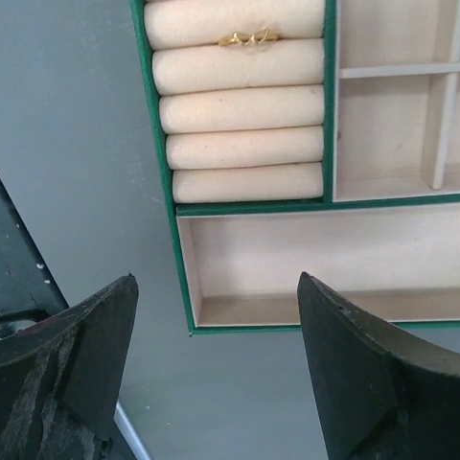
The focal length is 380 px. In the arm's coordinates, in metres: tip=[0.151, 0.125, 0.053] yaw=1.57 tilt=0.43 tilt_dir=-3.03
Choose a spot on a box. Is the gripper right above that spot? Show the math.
Box: pixel (370, 170)
Going straight down, the gripper lands at: (222, 237)
Gap right in the image ≈ 0.067 m
Gap up in the image ≈ 0.036 m
Image right, in the arm's axes = (cos(yaw), sin(yaw)) = (cos(1.57), sin(1.57)) = (0.001, 1.000)
Image up, in the arm's axes = (-sin(yaw), cos(yaw)) = (-1.000, 0.001)
Move = gap right × image right + gap up × image up = 0.067 × (0.001, 1.000) + 0.036 × (-1.000, 0.001) = (-0.036, 0.067) m
New position = tip + move = (0.151, 0.125) + (-0.036, 0.067) = (0.115, 0.192) m
Distance to move = √((-0.036)² + 0.067²) = 0.076 m
Lined up (within 0.02 m)? 0.076 ≥ 0.02, so no
